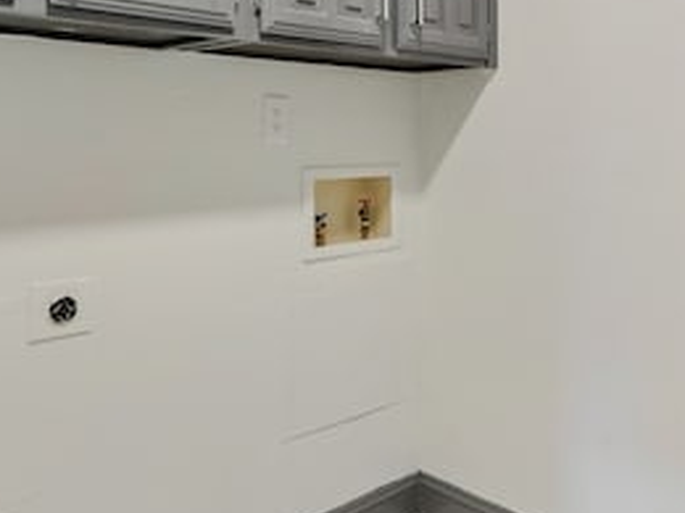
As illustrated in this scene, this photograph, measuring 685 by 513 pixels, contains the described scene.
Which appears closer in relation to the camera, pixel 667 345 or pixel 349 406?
pixel 667 345

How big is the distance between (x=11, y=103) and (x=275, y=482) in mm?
1181

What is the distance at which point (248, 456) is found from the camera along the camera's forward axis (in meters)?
2.16

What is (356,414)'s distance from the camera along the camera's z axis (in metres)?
2.37

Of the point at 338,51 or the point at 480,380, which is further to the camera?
the point at 480,380

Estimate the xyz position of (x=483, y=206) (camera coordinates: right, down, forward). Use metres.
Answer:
(0.43, -0.15, 2.23)

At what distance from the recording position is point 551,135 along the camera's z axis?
6.52 ft

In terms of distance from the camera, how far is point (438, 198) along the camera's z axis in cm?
238

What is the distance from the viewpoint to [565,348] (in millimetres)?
2046

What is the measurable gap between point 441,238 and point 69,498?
117cm

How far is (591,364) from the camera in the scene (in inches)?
77.9

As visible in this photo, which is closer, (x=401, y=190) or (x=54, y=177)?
(x=54, y=177)

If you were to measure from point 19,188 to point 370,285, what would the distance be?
1.00 metres

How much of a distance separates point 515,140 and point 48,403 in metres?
1.30

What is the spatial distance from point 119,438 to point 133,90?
2.63 feet

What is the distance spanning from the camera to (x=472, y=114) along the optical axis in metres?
2.23

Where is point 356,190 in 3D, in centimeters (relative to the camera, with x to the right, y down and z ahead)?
(6, -21, 233)

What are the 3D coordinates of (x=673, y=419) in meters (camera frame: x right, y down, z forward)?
(0.82, 0.41, 1.80)

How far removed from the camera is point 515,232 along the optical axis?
2145 mm

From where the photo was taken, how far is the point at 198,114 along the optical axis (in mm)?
1961

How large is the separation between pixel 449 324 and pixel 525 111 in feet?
2.42
